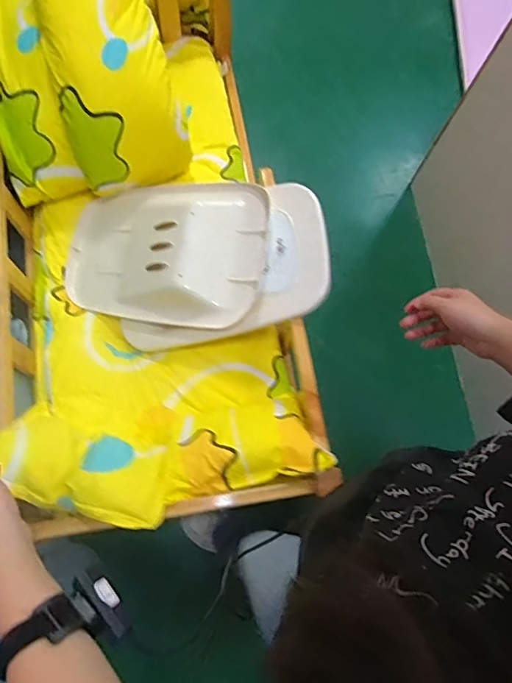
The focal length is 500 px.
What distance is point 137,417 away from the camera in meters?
1.144

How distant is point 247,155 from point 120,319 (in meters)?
0.618

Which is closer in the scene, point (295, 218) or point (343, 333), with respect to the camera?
point (295, 218)

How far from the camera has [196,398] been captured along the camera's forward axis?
1.164m

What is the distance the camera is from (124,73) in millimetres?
1098

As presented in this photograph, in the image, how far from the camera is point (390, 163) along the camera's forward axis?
71.44 inches

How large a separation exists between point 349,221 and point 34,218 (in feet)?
3.366

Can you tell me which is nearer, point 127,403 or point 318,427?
point 318,427

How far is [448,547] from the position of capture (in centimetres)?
28.3

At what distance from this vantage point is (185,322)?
1125 millimetres

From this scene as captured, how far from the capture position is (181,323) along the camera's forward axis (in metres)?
1.130

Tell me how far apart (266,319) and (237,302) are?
0.240 ft

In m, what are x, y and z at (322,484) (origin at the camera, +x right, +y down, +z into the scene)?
(0.129, 0.276, 0.962)

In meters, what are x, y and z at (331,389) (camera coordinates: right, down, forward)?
(0.241, 0.154, 1.594)

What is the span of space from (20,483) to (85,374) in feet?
1.028

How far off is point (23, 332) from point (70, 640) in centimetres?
93.8

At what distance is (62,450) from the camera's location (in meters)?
0.966

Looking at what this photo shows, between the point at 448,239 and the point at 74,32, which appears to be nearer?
the point at 74,32

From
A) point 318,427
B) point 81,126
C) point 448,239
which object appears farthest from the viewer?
point 448,239

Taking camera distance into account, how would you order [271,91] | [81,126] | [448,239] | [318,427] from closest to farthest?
1. [318,427]
2. [81,126]
3. [448,239]
4. [271,91]

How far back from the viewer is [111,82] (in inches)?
43.34

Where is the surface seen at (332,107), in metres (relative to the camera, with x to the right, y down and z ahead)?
(0.286, -0.880, 1.870)

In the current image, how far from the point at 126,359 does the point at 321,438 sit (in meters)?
0.505
